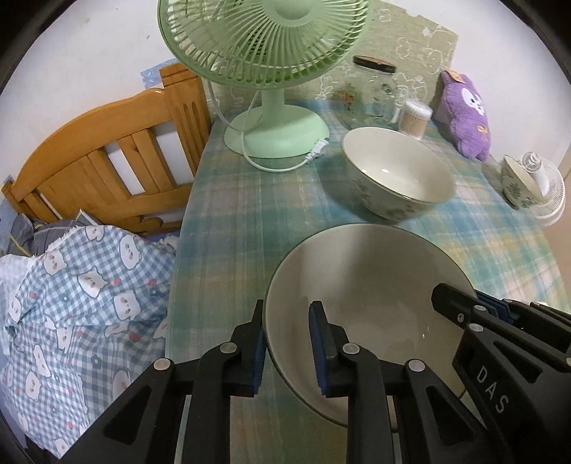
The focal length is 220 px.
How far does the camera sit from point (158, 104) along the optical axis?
1.005 ft

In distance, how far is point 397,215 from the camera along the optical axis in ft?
0.60

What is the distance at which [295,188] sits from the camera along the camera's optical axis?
0.26 m

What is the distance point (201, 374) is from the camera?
6.0 centimetres

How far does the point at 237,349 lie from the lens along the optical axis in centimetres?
7.5

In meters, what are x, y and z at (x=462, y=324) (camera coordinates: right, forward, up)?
(0.105, 0.095, -0.045)

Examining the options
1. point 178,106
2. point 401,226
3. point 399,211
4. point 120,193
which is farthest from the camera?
point 120,193

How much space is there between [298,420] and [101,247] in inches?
25.48

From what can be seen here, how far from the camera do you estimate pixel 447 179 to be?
0.583 feet

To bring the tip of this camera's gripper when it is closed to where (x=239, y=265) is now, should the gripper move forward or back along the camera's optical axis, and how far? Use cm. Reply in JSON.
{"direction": "forward", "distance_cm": 7.1}

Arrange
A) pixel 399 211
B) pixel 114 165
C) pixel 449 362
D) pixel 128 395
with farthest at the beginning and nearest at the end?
pixel 114 165, pixel 399 211, pixel 449 362, pixel 128 395

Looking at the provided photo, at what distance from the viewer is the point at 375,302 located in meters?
0.14

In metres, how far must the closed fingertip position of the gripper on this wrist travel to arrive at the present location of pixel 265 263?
0.08

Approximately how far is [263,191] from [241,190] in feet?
0.09

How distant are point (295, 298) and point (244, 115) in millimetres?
342

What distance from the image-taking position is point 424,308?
0.425 feet

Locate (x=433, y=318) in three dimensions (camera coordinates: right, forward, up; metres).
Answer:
(0.101, 0.123, -0.048)

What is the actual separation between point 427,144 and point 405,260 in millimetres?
360

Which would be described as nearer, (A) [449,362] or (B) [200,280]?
(A) [449,362]

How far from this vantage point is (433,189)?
0.646ft

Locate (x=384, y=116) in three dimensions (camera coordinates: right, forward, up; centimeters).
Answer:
(16.2, 29.4, 22.3)

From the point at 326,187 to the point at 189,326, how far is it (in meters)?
0.21

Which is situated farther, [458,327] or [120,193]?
[120,193]

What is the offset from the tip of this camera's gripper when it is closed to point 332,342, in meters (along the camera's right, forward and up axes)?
(0.018, -0.049, -0.003)

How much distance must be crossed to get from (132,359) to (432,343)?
429 mm

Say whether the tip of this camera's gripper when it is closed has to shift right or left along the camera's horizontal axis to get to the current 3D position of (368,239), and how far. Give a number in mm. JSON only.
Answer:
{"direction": "right", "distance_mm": 53}

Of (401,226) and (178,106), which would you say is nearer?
(401,226)
